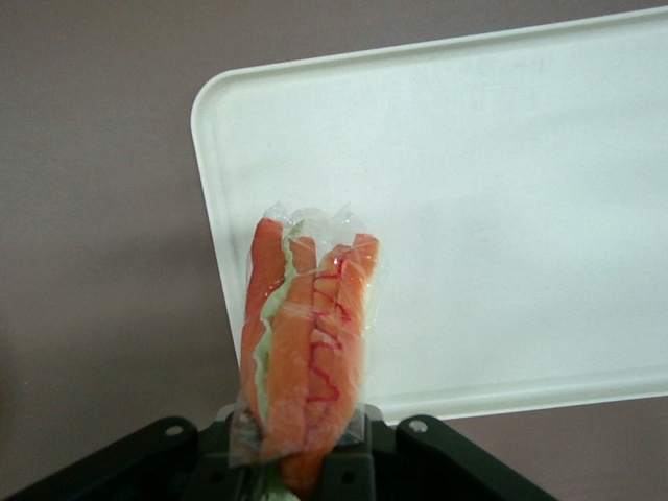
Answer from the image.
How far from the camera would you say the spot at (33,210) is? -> 29.4 centimeters.
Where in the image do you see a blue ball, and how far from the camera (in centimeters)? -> Not in frame.
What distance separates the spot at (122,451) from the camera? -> 10.1 centimeters.
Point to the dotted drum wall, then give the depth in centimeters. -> Dotted drum wall not found.
